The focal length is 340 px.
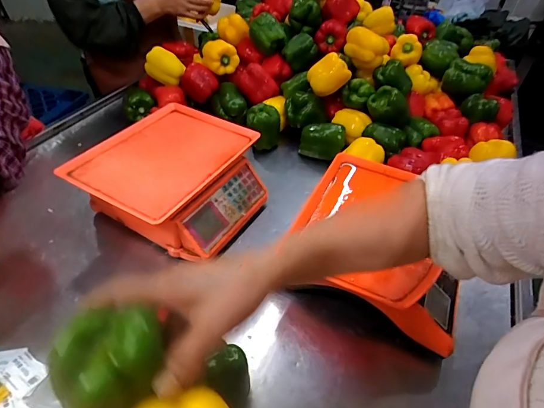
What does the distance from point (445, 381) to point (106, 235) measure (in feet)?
2.040

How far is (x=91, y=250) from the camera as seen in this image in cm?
63.2

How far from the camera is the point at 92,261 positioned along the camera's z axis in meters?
0.616

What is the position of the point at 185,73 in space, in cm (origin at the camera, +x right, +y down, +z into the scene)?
(-22.1, -33.6, 88.5)

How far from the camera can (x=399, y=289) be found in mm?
452

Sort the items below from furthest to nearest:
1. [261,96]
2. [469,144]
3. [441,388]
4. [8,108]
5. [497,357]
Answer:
[261,96]
[469,144]
[8,108]
[441,388]
[497,357]

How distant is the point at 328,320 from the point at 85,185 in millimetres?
456

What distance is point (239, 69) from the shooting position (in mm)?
935

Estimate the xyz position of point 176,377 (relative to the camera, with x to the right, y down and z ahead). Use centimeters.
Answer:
(-6.6, 12.0, 23.8)

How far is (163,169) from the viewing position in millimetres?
643

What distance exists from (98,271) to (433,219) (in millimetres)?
542

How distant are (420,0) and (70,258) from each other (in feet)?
4.800

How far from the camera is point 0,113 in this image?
512 mm

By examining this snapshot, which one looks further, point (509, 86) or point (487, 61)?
point (509, 86)

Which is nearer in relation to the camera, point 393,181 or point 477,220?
point 477,220

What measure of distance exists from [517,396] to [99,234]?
2.159 ft

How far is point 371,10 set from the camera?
1043 mm

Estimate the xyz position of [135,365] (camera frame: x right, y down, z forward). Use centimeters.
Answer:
(-8.9, 10.5, 22.7)

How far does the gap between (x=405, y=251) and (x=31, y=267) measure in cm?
61.6

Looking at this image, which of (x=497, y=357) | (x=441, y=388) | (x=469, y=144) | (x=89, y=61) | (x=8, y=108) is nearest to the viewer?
(x=497, y=357)

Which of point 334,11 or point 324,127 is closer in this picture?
point 324,127

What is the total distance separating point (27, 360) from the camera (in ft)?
1.613

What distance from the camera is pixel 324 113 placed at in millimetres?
854
